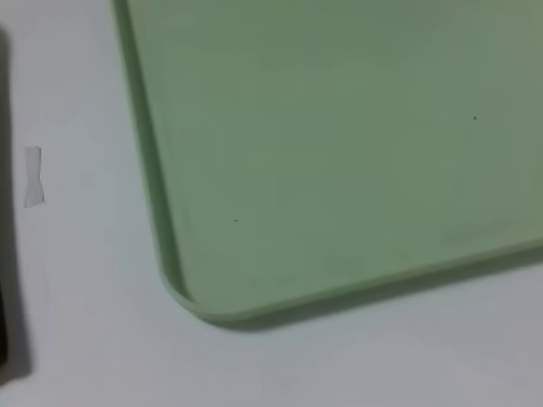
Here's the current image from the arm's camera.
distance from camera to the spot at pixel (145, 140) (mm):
488
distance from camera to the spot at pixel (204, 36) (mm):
536
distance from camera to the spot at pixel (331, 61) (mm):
518
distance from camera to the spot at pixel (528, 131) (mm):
480
